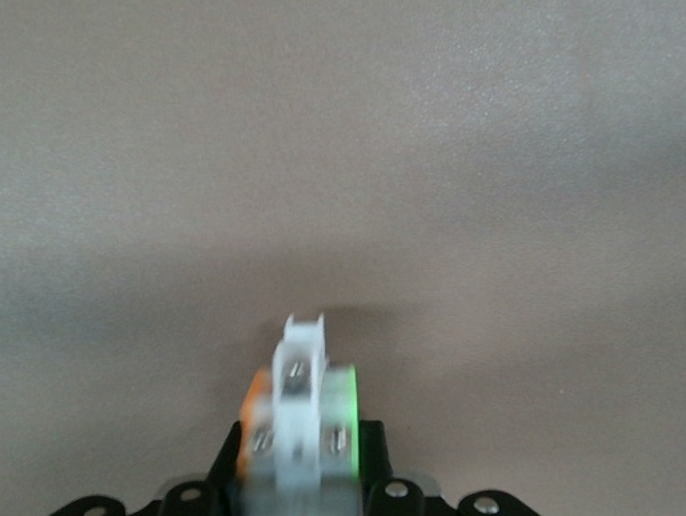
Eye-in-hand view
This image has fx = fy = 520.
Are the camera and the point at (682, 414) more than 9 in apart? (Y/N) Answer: N
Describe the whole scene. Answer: A plain greyish-brown surface fills most of the view, with soft shadows and a few slightly shiny patches. At the bottom is part of a gripper, with a white piece in the middle, orange on its left, bright green on its right, and black parts with screws on both sides. The gripper looks a little blurry, and no other objects are clearly visible.
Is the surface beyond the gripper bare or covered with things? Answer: It looks bare.
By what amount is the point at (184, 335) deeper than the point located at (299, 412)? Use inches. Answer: Subtracting the depth of the point located at (299, 412) from that of the point at (184, 335) gives 1.1 in.
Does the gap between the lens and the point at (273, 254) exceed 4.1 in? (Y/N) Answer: Y
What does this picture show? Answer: A robot gripper with white, orange, green and black parts is seen in front of a plain, greyish-brown surface.
